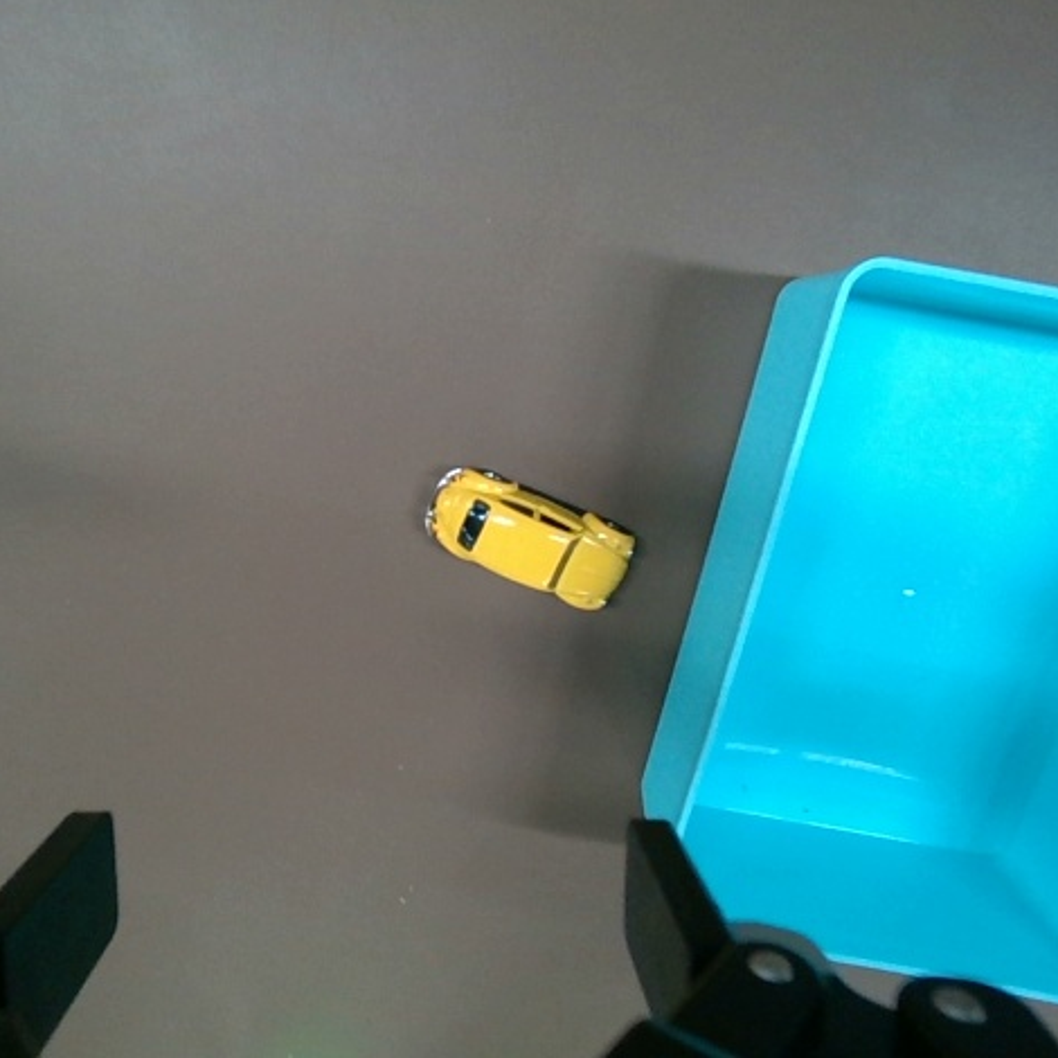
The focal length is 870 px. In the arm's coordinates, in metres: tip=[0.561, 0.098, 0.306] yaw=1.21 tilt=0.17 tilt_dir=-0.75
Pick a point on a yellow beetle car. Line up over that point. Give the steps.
Yellow beetle car: at (487, 518)
Going straight down, the gripper lands at: (446, 476)
Offset right in the picture ≈ 0.021 m
Offset up in the picture ≈ -0.017 m
Picture right, in the arm's axes = (cos(yaw), sin(yaw)) = (cos(1.21), sin(1.21)) = (0.353, 0.936)
Picture up, in the arm's axes = (-sin(yaw), cos(yaw)) = (-0.936, 0.353)
Move = offset right * picture right + offset up * picture up = 0.021 * (0.353, 0.936) + (-0.017) * (-0.936, 0.353) = (0.023, 0.014) m
Goal = tip + move = (0.561, 0.098) + (0.023, 0.014) = (0.584, 0.112) m
Length of the move = sqrt(0.023^2 + 0.014^2) = 0.027 m
Lined up already (within 0.02 m)? 0.027 >= 0.02, so no
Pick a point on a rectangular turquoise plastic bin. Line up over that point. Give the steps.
Rectangular turquoise plastic bin: at (897, 770)
Going straight down, the gripper lands at: (446, 476)
Offset right in the picture ≈ 0.256 m
Offset up in the picture ≈ -0.173 m
Picture right, in the arm's axes = (cos(yaw), sin(yaw)) = (cos(1.21), sin(1.21)) = (0.353, 0.936)
Picture up, in the arm's axes = (-sin(yaw), cos(yaw)) = (-0.936, 0.353)
Move = offset right * picture right + offset up * picture up = 0.256 * (0.353, 0.936) + (-0.173) * (-0.936, 0.353) = (0.252, 0.179) m
Goal = tip + move = (0.561, 0.098) + (0.252, 0.179) = (0.813, 0.277) m
Length of the move = sqrt(0.252^2 + 0.179^2) = 0.309 m
Lined up already (within 0.02 m)? 0.309 >= 0.02, so no
